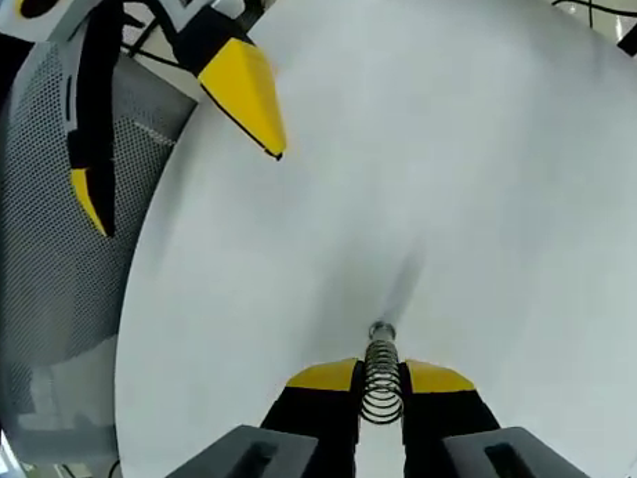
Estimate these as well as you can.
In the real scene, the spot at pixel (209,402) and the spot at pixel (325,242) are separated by 16 cm, point to point.
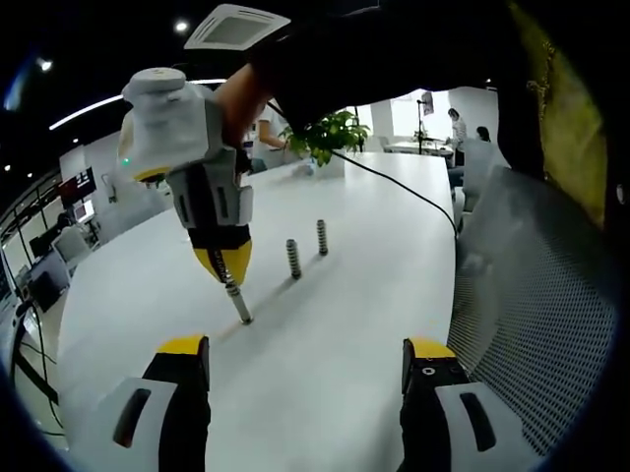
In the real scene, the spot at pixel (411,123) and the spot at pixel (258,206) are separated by 481 cm, point to point.
